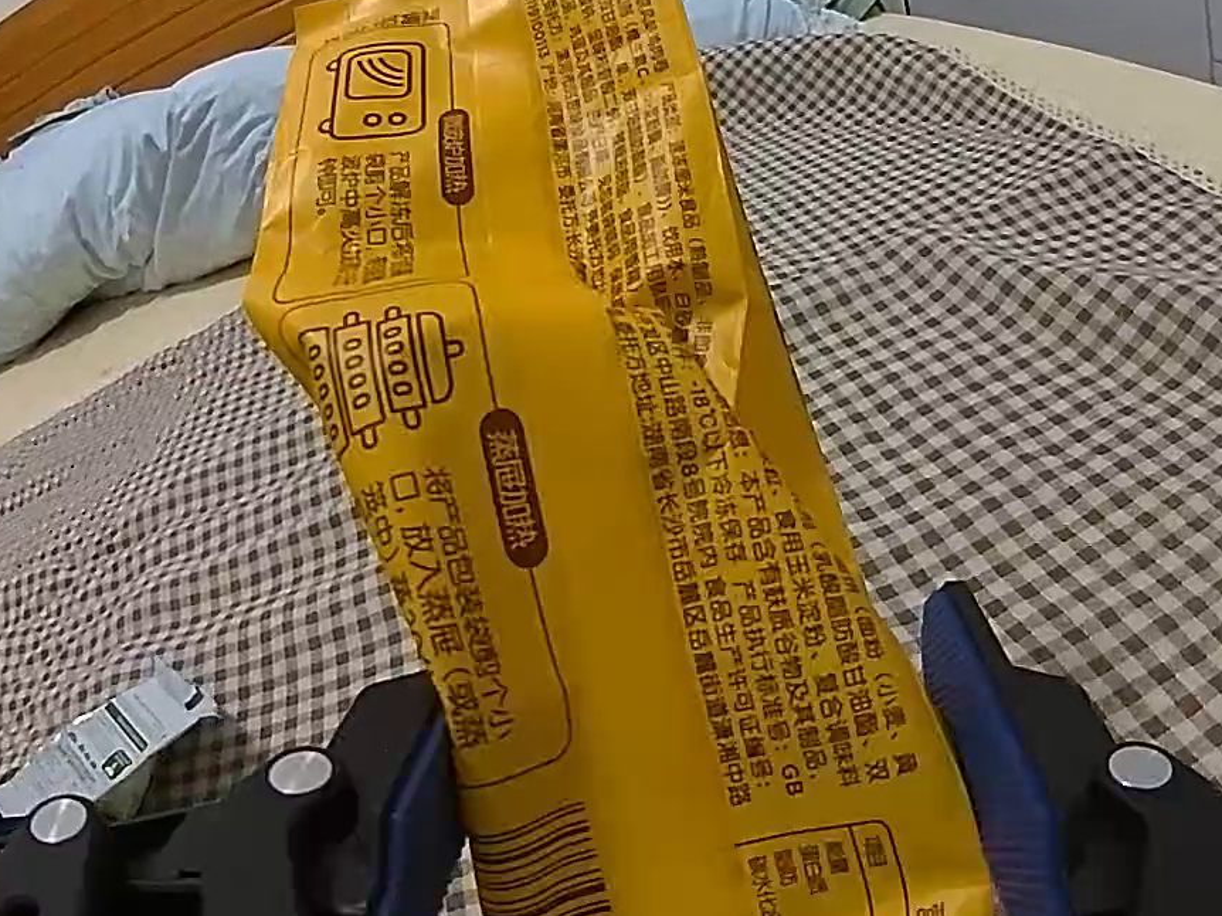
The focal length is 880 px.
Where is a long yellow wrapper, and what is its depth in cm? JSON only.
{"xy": [617, 516], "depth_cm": 10.0}
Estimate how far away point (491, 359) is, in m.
0.102
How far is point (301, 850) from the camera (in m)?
0.064
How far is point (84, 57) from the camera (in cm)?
148.4
